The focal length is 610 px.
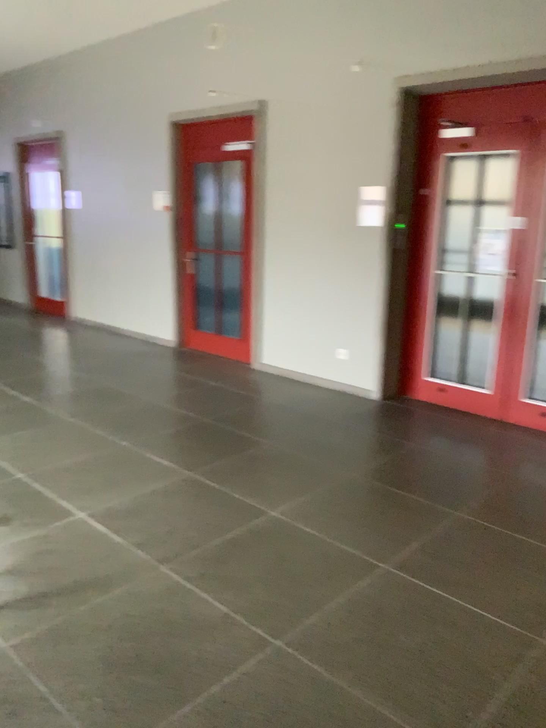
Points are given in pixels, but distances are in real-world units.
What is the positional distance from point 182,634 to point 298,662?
0.44 m

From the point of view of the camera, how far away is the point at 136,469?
361cm

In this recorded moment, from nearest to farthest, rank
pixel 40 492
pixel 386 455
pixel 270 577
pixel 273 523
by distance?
pixel 270 577 < pixel 273 523 < pixel 40 492 < pixel 386 455

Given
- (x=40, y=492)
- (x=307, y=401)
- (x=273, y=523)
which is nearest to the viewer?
(x=273, y=523)

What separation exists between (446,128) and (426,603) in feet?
11.5

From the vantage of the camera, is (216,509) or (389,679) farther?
(216,509)

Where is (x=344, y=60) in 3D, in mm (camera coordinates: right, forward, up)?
(569, 4793, 2336)

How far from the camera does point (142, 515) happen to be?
10.1ft

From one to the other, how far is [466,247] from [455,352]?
0.84 m

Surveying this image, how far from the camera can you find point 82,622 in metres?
2.25

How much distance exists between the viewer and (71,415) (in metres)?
4.48

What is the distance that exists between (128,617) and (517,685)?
4.53ft

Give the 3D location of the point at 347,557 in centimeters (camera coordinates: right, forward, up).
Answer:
(34, 272, -90)

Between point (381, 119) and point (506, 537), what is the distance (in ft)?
10.6

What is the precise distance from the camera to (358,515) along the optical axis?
3.11 metres

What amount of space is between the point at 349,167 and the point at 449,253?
106 cm

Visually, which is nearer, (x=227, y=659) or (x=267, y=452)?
(x=227, y=659)

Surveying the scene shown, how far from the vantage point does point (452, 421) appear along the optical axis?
4574mm

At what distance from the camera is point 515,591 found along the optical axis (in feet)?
8.20

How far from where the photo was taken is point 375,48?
4.61m

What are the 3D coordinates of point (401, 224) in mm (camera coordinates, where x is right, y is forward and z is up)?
(1009, 4754, 1027)

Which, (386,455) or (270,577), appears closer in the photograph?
(270,577)

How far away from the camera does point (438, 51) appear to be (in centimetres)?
429
